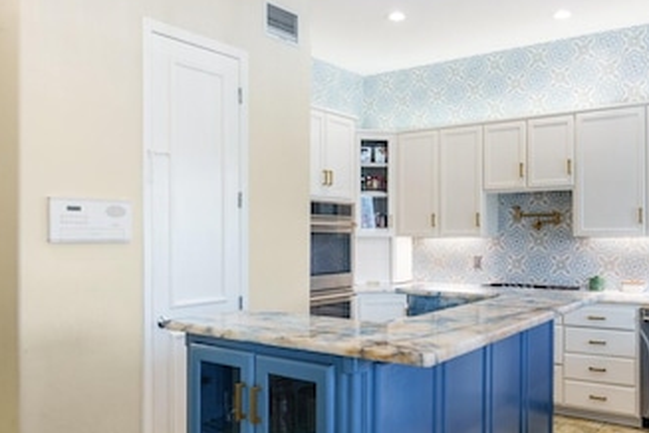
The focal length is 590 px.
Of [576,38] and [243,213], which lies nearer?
[243,213]

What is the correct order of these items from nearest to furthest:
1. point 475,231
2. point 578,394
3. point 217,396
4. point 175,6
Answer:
point 217,396
point 175,6
point 578,394
point 475,231

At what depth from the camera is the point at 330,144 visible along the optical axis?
5.13m

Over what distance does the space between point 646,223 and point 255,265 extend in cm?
287

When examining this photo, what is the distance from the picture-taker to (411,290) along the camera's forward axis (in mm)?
5167

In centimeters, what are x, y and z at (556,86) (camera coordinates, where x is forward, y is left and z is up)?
(495, -201, 112)

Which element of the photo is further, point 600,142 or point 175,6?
point 600,142

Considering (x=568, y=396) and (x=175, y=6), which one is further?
(x=568, y=396)

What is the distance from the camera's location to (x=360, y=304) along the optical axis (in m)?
5.15

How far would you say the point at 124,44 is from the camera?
3067 mm

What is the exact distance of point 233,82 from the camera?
358cm

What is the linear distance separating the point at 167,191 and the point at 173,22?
35.4 inches

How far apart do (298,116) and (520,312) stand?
7.52ft

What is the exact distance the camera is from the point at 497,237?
524cm

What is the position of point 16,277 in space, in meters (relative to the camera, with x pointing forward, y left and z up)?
(2.68, 1.28, -0.26)

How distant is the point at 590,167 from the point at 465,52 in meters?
1.66

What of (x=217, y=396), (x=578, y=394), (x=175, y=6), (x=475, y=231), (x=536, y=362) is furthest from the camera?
(x=475, y=231)

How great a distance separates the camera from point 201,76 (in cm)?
342

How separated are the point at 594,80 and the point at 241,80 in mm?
2966

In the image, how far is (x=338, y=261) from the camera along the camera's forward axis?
15.4ft

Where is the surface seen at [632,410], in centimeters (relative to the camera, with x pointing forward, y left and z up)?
(395, -220, -138)

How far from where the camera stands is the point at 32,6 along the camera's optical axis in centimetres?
274

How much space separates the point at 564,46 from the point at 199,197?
3401 mm
